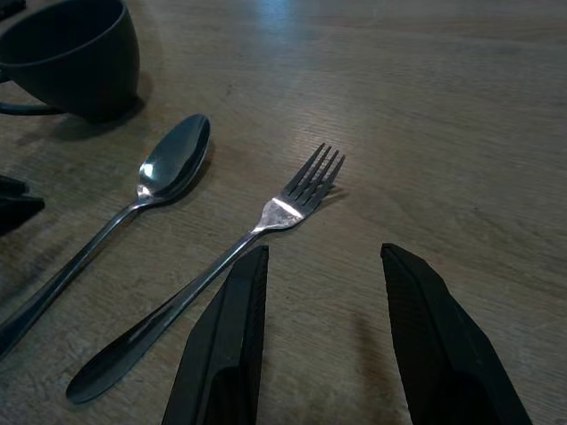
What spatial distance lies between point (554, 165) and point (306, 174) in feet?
0.421

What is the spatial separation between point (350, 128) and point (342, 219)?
0.070m

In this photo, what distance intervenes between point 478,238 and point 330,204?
73 millimetres

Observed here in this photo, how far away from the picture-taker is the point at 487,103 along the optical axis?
220 mm

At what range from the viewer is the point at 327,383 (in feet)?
0.477

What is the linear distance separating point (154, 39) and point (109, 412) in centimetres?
32.8

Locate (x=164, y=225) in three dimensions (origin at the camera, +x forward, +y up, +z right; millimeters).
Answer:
(210, -8, -68)

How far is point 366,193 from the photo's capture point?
0.196 meters

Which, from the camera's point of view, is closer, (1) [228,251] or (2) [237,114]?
(1) [228,251]

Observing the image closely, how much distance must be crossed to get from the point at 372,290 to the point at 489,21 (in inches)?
9.32

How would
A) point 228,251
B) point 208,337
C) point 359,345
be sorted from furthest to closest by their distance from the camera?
1. point 228,251
2. point 359,345
3. point 208,337

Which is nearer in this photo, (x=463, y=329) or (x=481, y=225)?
(x=463, y=329)

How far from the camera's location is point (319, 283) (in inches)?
6.74

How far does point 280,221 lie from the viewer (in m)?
0.195

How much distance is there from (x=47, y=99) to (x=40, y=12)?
0.215ft

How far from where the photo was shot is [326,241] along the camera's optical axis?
184 mm

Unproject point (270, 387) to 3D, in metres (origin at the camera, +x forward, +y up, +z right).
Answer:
(0.148, -0.072, -0.005)

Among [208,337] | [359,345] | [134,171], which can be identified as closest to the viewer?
[208,337]

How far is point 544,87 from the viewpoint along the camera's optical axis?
0.220 meters

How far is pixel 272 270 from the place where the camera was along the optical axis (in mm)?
180

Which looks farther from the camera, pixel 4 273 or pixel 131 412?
pixel 4 273

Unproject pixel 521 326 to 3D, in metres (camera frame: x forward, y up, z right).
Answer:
(0.144, -0.045, 0.095)

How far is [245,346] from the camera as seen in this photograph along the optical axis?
7.1cm
